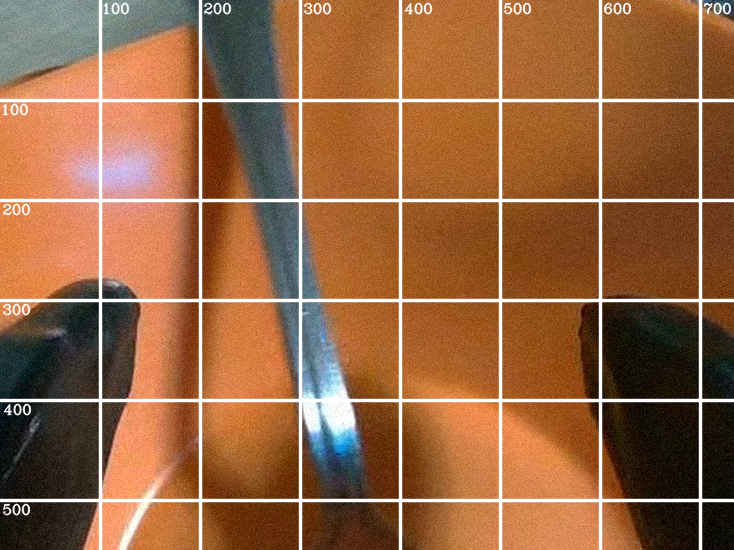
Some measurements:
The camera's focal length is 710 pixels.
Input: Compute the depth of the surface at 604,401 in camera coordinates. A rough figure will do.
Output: 0.10 meters
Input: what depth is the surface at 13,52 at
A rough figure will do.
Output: 0.22 meters
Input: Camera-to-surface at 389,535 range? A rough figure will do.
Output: 0.11 meters
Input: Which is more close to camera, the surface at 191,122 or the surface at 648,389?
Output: the surface at 648,389
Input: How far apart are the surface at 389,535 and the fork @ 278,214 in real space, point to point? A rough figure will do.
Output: 0.05 meters
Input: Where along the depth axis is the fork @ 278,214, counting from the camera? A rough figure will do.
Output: 0.11 meters
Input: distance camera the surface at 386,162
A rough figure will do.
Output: 0.13 meters
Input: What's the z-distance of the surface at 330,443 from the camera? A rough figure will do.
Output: 0.11 meters
